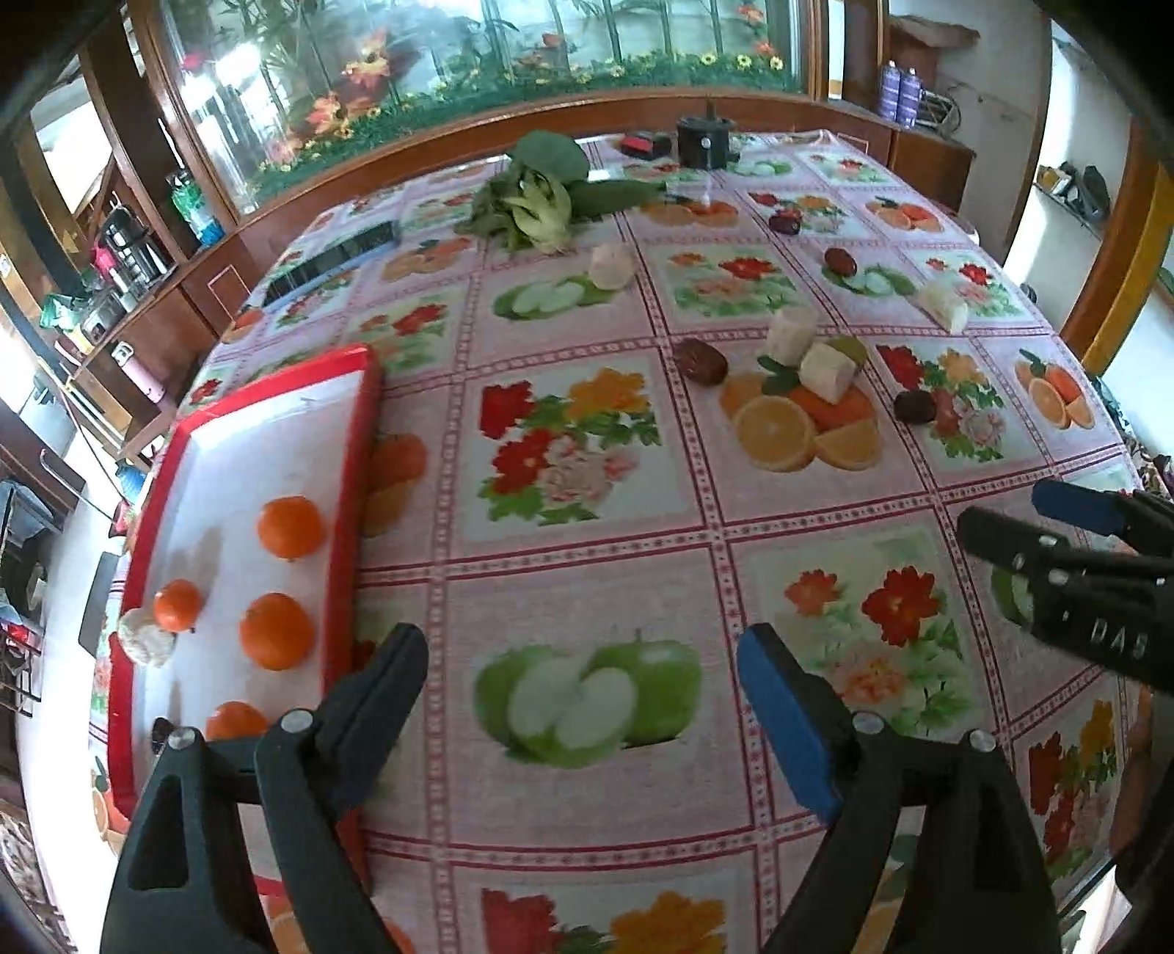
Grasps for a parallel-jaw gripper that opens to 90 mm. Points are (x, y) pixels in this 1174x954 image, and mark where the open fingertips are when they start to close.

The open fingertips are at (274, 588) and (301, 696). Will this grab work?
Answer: Yes

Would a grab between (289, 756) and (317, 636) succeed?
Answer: No

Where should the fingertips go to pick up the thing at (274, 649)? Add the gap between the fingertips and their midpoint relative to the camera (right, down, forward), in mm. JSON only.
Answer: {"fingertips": [[272, 695], [305, 581]], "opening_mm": 59, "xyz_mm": [-139, 63, 175]}

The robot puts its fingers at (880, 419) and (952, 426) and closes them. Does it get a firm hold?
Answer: No

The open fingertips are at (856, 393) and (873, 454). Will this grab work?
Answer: No

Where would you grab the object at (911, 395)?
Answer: [[903, 388], [925, 438]]

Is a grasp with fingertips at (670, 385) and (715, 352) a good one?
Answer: Yes

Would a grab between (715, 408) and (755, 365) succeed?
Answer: No

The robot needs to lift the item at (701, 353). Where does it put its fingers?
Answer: [[674, 412], [726, 340]]

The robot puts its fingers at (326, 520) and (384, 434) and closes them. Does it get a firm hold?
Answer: No

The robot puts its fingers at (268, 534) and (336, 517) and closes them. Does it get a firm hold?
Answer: Yes

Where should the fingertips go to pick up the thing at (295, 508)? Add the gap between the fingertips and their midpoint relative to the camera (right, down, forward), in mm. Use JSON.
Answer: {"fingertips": [[274, 578], [328, 490]], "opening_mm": 56, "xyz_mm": [-145, 15, 202]}

